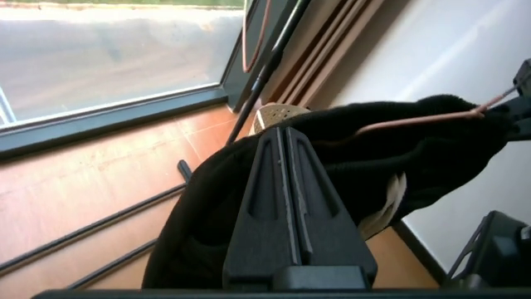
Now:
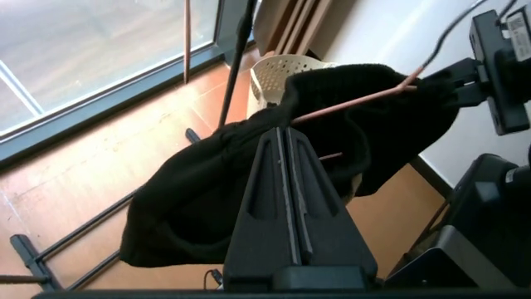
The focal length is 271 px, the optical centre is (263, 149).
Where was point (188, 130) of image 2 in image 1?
[181, 162]
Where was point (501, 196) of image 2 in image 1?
[519, 252]
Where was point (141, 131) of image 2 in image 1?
[132, 155]
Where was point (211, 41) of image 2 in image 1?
[217, 82]
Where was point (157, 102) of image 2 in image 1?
[154, 129]
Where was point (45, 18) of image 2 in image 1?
[69, 28]
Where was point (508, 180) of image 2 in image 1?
[524, 237]
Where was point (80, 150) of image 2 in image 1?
[61, 163]
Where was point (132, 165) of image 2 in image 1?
[114, 188]
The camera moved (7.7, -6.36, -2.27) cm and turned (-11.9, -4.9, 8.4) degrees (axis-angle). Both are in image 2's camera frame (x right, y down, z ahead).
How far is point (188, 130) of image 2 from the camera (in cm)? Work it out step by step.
Same point in image 1: (181, 162)
Lens distortion: small
With the camera's turn undone = (181, 162) rotated by (11.9, 4.9, -8.4) degrees = (204, 116)
Parallax in x = 204 - 188 = 16 px
Pixels from centre = 204 - 263 = -59 px
Depth = (focal length · move right - pixels from centre · move ahead) / parallax = (271 · 7.7 - (-59) · (-2.27)) / 16 = (2086.7 - 133.93) / 16 = 1952.77 / 16 = 122.0 cm
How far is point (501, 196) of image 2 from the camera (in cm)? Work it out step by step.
Same point in image 1: (519, 252)
Lens distortion: small
With the camera's turn undone = (519, 252) rotated by (11.9, 4.9, -8.4) degrees = (563, 157)
Parallax in x = 563 - 501 = 62 px
Pixels from centre = 563 - 263 = 300 px
Depth = (focal length · move right - pixels from centre · move ahead) / parallax = (271 · 7.7 - 300 · (-2.27)) / 62 = (2086.7 - (-681)) / 62 = 2767.7 / 62 = 44.6 cm
